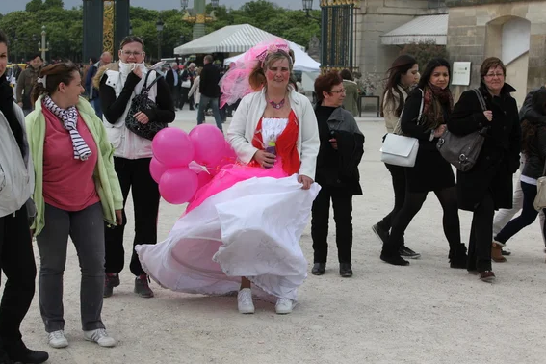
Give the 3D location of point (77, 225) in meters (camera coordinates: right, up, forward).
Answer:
(-1.07, -0.24, 4.94)

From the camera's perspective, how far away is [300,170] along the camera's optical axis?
19.6ft

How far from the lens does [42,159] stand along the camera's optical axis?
4.79 metres

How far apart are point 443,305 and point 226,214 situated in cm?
170

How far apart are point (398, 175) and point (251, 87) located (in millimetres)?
2172

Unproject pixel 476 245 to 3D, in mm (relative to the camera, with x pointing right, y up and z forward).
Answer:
(1568, -487, 6976)

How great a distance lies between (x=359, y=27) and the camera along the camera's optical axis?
2718 cm

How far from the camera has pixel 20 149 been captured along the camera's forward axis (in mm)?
4469

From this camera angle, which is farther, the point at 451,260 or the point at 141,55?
the point at 451,260

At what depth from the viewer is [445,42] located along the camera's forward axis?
25407 mm

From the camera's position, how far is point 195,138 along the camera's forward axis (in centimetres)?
584

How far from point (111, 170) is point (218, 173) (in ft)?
3.01

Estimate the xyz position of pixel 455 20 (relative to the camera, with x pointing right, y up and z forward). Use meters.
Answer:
(4.76, 4.19, 23.48)

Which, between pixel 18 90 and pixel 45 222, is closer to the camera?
pixel 45 222

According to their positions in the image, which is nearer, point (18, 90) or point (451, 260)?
point (451, 260)

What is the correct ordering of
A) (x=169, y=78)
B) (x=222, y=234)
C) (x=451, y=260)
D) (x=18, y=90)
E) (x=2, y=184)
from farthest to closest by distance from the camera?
(x=169, y=78) → (x=18, y=90) → (x=451, y=260) → (x=222, y=234) → (x=2, y=184)

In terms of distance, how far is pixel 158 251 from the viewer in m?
5.79

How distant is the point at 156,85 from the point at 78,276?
1.63 meters

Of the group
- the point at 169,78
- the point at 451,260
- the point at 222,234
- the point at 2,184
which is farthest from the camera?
the point at 169,78

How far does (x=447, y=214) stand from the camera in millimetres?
7410

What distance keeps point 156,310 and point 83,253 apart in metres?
1.02

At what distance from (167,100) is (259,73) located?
25.9 inches

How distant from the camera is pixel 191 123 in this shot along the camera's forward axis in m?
23.0
